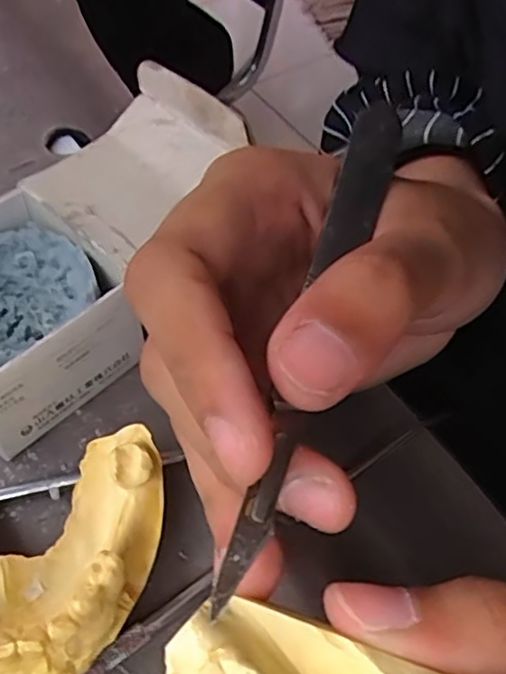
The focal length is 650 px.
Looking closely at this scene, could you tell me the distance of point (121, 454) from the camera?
6.04 inches

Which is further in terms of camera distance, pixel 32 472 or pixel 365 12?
pixel 365 12

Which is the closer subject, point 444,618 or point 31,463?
point 444,618

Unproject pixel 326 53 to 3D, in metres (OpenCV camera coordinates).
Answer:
(0.191, -0.755, 1.853)

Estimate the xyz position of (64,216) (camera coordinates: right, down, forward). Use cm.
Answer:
(-5.4, -3.4, 18.6)

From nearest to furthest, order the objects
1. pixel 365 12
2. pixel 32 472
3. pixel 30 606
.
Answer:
pixel 30 606
pixel 32 472
pixel 365 12

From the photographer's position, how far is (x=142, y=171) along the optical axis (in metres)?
0.200

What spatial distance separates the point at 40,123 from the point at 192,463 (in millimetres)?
193

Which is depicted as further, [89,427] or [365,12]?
[365,12]

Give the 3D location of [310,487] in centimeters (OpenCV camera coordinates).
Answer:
(1.0, 2.6, 11.1)

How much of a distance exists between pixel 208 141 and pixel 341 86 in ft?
6.114

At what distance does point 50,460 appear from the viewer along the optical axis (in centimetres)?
17.7

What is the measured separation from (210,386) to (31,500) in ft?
0.290

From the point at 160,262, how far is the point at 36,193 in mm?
87

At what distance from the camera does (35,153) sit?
0.259m

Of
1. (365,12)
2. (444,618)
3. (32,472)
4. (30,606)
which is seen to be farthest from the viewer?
(365,12)

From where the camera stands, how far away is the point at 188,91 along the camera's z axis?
0.641ft

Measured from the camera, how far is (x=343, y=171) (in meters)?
0.162

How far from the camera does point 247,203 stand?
14.1 centimetres

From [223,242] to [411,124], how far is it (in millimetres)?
144

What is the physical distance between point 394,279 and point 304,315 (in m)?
0.017

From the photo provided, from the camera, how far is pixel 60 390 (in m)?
0.175

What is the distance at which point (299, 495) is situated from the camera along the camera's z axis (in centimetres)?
11.2
